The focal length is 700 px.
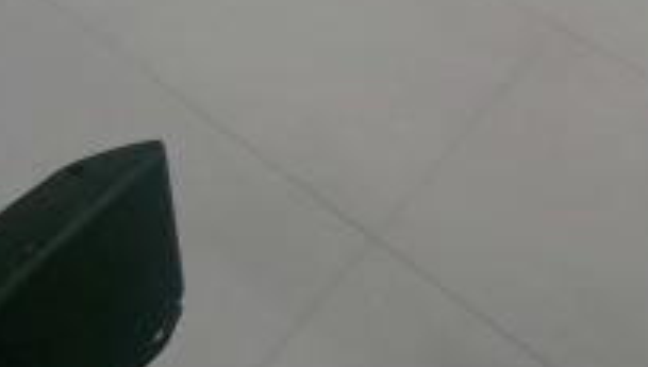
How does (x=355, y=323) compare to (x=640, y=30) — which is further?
(x=640, y=30)

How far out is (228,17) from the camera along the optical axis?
0.784 feet

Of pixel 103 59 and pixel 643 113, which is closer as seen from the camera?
pixel 643 113

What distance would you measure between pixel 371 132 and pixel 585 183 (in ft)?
0.212

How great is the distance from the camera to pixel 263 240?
199mm

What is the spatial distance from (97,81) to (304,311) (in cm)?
10.5

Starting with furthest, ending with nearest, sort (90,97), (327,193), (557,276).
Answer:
(90,97), (327,193), (557,276)

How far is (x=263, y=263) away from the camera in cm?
19.6

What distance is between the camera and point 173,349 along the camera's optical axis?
0.189m

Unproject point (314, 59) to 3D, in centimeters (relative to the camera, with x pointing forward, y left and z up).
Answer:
(22.5, 0.2, 4.0)

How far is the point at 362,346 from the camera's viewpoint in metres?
0.180

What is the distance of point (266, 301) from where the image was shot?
0.191 metres

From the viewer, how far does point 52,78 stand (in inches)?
9.39

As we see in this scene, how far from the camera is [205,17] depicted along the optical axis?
0.240 metres

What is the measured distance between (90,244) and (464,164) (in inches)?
5.48

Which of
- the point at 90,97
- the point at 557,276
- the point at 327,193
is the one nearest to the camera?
the point at 557,276

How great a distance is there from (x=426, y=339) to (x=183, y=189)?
83 mm

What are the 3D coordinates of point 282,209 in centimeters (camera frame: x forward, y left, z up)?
(20.2, 1.1, -0.7)

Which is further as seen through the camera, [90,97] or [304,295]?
[90,97]

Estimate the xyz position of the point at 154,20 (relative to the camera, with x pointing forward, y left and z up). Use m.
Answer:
(0.243, 0.055, 0.055)

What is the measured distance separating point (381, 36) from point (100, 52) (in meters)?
0.092

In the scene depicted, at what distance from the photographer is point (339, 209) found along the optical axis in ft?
0.652

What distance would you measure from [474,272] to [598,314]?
0.111 feet
